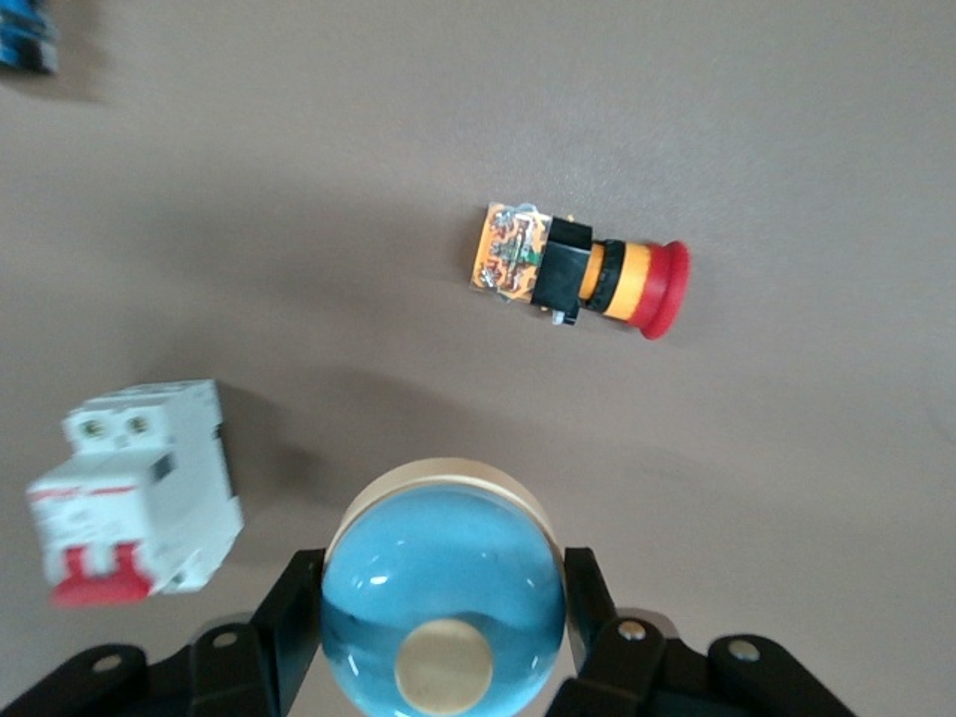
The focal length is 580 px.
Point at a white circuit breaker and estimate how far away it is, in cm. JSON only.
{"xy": [138, 516], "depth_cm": 19.4}
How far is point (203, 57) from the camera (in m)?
0.217
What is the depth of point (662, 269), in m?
0.207
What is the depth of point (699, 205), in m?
0.231
